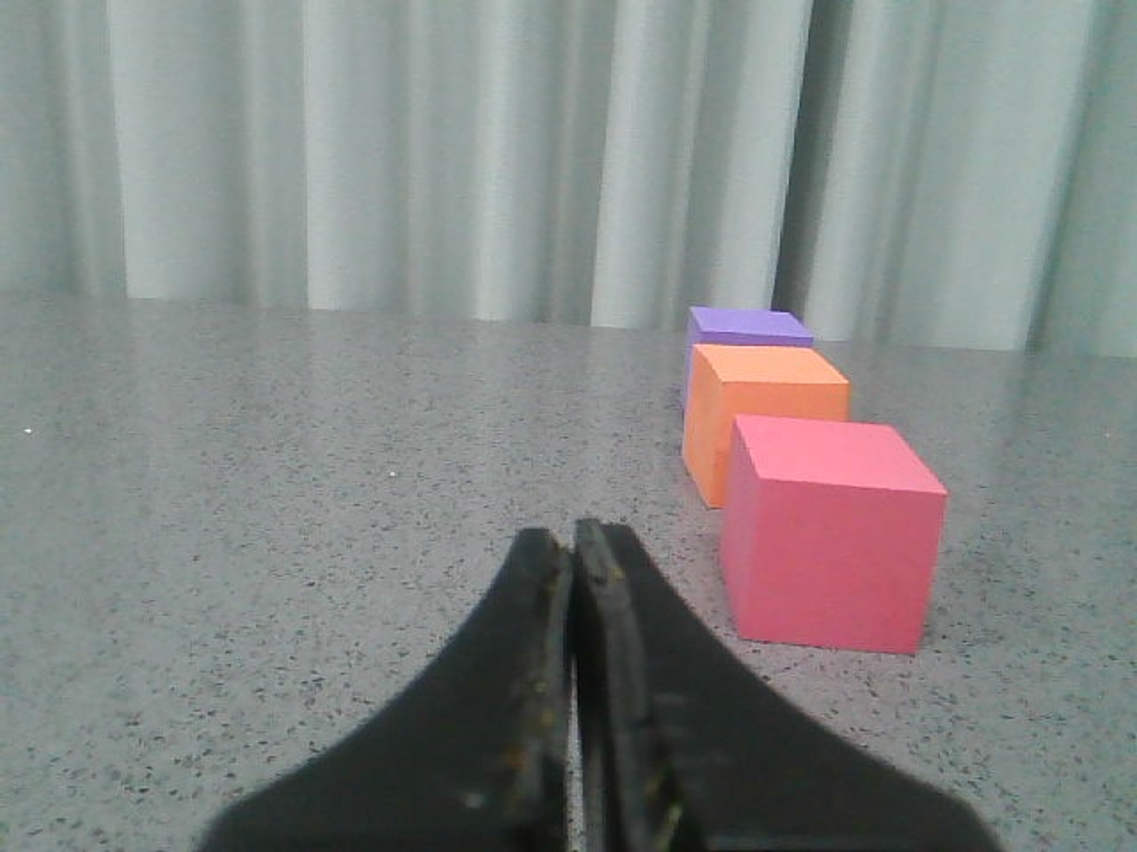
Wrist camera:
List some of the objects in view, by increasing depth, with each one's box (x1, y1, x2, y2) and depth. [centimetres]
1. pink cube: [720, 415, 947, 653]; 28.3 cm
2. orange cube: [682, 344, 851, 508]; 37.6 cm
3. purple cube: [680, 307, 814, 410]; 48.3 cm
4. white curtain: [0, 0, 1137, 355]; 69.7 cm

